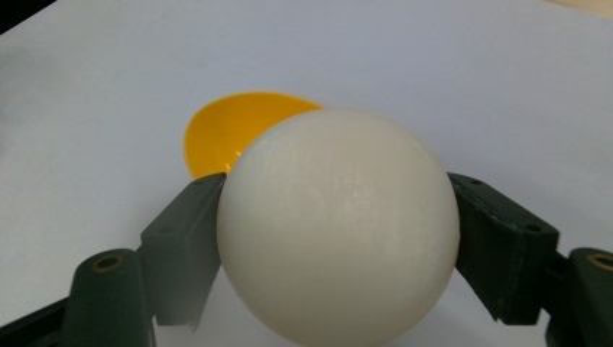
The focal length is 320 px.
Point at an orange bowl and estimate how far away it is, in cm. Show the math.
Pixel: (232, 136)
Edge pixels: (185, 159), (282, 94)
Span in pixels = √((282 - 185)² + (159 - 94)²) = 117 px
Actual span ≈ 6.4 cm
Depth = focal length × actual span / span in pixels = 320 × 6.4 / 117 = 17.5 cm
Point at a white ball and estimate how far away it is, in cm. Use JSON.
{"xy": [337, 232], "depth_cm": 6.9}
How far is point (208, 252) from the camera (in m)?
0.079
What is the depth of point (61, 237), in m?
0.221
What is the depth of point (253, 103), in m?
0.182
